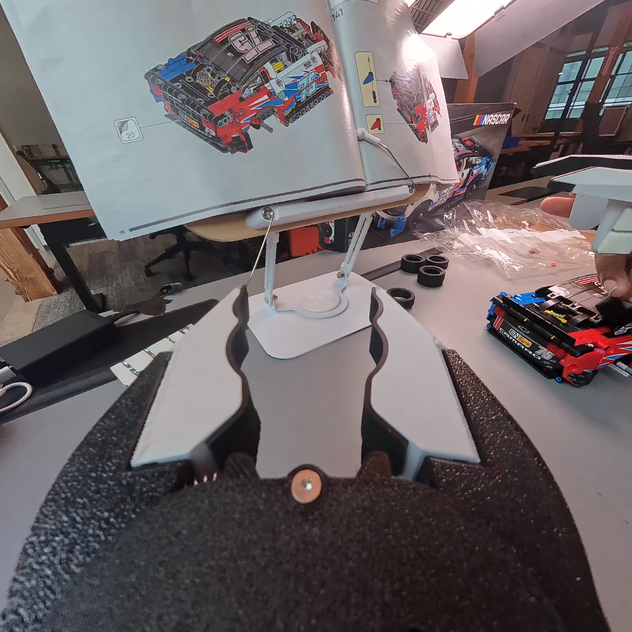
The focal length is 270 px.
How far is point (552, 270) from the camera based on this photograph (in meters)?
0.47

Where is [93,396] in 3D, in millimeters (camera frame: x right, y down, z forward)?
(-236, 86, 282)

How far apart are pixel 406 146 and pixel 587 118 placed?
3.27 m

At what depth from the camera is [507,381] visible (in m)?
0.28

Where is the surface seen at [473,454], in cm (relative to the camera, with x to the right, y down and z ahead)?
(3.6, 3.2, 6.1)

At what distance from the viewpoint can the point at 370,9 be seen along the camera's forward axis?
0.27m

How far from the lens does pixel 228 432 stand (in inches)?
2.59

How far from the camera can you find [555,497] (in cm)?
5.4

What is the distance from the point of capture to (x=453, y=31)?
0.51 metres

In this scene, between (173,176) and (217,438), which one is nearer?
(217,438)

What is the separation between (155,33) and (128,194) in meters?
0.12

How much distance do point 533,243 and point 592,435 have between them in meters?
0.42

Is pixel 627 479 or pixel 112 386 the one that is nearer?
pixel 627 479

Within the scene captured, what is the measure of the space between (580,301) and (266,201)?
35.2 centimetres

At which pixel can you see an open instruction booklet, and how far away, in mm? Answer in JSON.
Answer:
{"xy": [205, 113], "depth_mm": 213}

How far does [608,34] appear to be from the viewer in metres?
4.23

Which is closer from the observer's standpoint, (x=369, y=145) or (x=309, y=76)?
(x=309, y=76)

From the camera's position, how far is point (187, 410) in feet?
0.23
